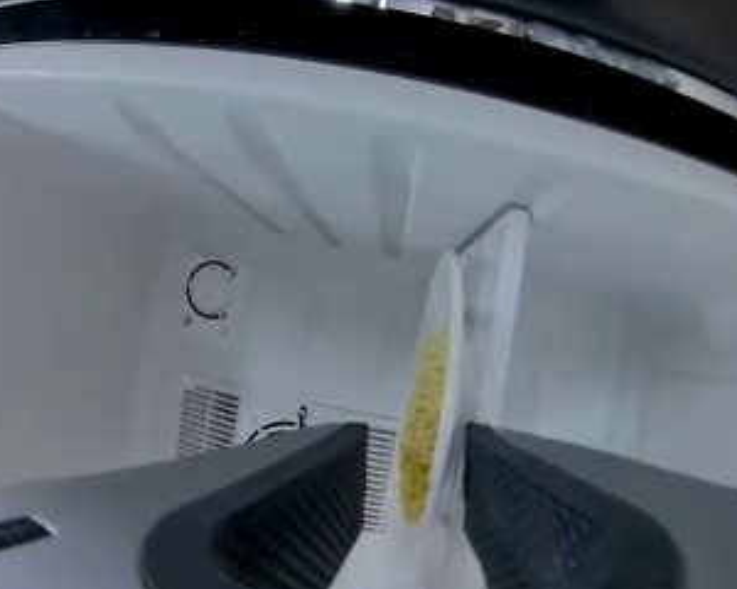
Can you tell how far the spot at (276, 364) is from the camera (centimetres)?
29 cm

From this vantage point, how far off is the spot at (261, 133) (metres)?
0.10 m

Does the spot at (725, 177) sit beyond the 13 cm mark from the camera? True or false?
false

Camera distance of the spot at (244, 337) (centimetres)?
29 cm

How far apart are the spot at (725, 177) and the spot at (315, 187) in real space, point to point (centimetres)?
14 cm

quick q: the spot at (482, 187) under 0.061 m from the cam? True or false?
false

